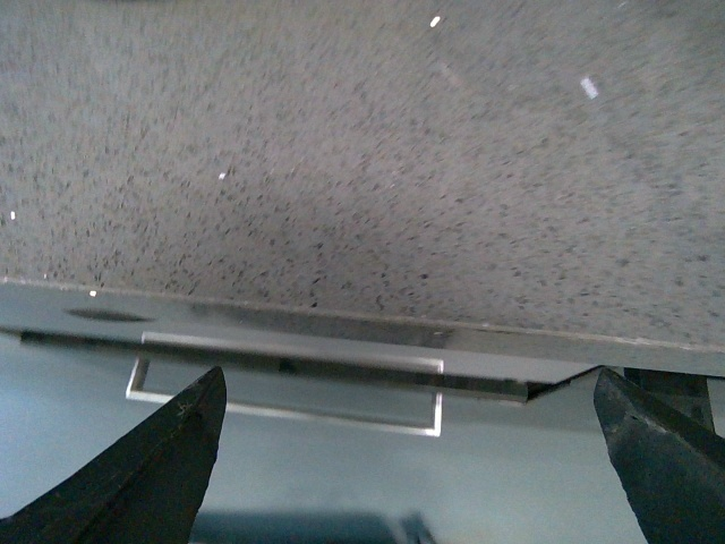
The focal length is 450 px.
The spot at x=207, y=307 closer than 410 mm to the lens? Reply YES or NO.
YES
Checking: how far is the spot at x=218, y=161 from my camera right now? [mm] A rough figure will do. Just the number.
215
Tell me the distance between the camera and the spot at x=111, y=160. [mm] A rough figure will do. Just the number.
218
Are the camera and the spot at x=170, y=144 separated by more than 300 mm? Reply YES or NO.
NO
